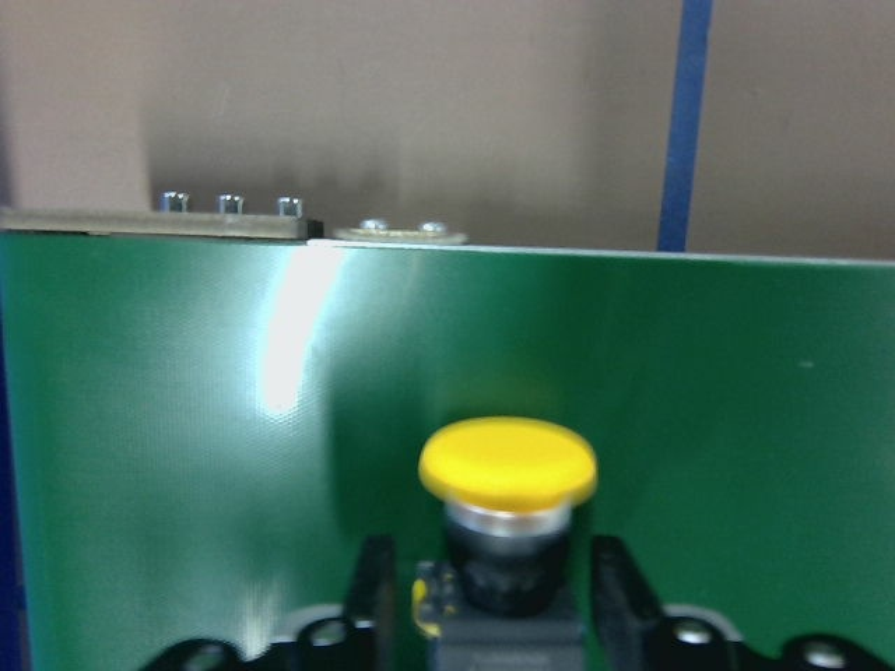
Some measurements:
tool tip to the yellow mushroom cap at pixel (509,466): 3.2 cm
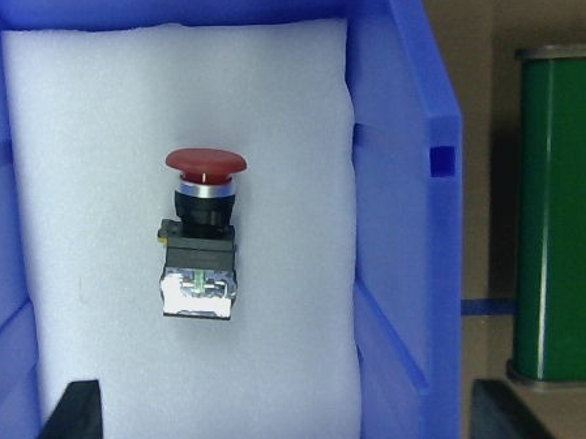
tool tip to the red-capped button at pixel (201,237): 13.1 cm
